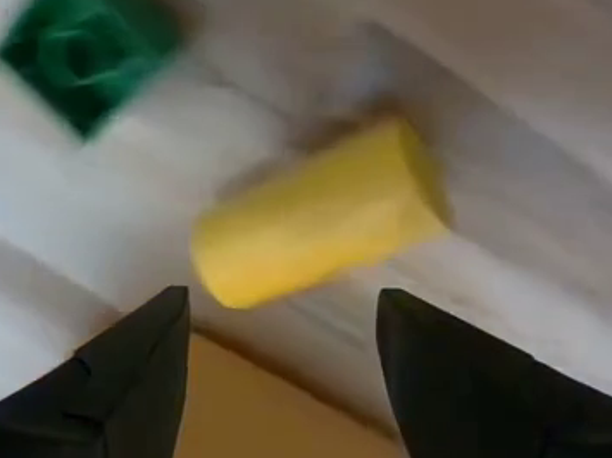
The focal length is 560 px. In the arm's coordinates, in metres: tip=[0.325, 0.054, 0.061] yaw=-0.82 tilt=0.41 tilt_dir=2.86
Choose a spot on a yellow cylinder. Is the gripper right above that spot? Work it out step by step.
Yellow cylinder: pixel (316, 224)
Going straight down, the gripper lands at: (319, 233)
Gap right in the picture: about -0.001 m
Gap up in the picture: about 0.002 m
Picture right, in the arm's axes = (cos(yaw), sin(yaw)) = (cos(-0.82), sin(-0.82)) = (0.682, -0.731)
Picture up, in the arm's axes = (-sin(yaw), cos(yaw)) = (0.731, 0.682)
Move = gap right * picture right + gap up * picture up = -0.001 * (0.682, -0.731) + 0.002 * (0.731, 0.682) = (0.001, 0.002) m
New position = tip + move = (0.325, 0.054) + (0.001, 0.002) = (0.326, 0.056) m
Distance to move = sqrt(0.001^2 + 0.002^2) = 0.002 m
Lined up (within 0.02 m)? 0.002 < 0.02, so yes
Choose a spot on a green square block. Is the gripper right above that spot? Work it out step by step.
Green square block: pixel (93, 38)
Going straight down, the gripper lands at: (319, 233)
Gap right in the picture: about -0.057 m
Gap up in the picture: about 0.040 m
Picture right, in the arm's axes = (cos(yaw), sin(yaw)) = (cos(-0.82), sin(-0.82)) = (0.682, -0.731)
Picture up, in the arm's axes = (-sin(yaw), cos(yaw)) = (0.731, 0.682)
Move = gap right * picture right + gap up * picture up = -0.057 * (0.682, -0.731) + 0.040 * (0.731, 0.682) = (-0.010, 0.069) m
New position = tip + move = (0.325, 0.054) + (-0.010, 0.069) = (0.315, 0.123) m
Distance to move = sqrt((-0.010)^2 + 0.069^2) = 0.070 m
Lined up (within 0.02 m)? 0.070 >= 0.02, so no
